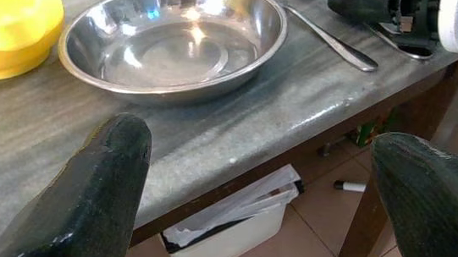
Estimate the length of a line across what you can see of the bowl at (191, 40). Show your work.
Real size ≈ 15.3 cm
Opposite edges: (60, 58), (287, 28)
Size in pixels = √((287 - 60)² + (58 - 28)²) = 229 px
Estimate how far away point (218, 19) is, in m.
0.285
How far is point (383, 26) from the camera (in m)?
0.278
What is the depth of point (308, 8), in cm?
31.2
